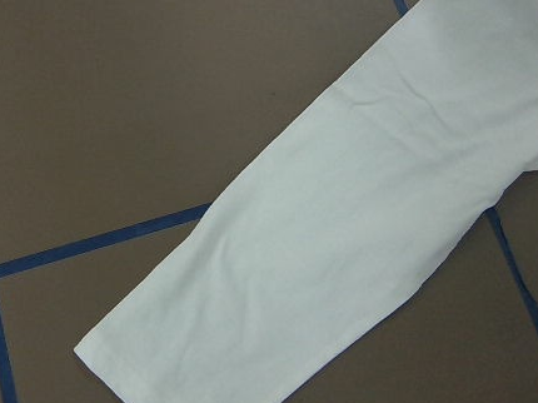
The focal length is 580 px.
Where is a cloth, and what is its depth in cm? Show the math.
Pixel: (472, 95)
Edge pixels: (327, 89), (470, 226)
Span in the image = √((470 - 327)² + (226 - 89)²) = 198 px
Actual span ≈ 15.8 cm
Distance from the camera = focal length · actual span / span in the image = 580 · 15.8 / 198 = 46.3 cm
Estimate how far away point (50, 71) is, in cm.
48.5
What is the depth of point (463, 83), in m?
0.513
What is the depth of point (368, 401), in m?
0.430
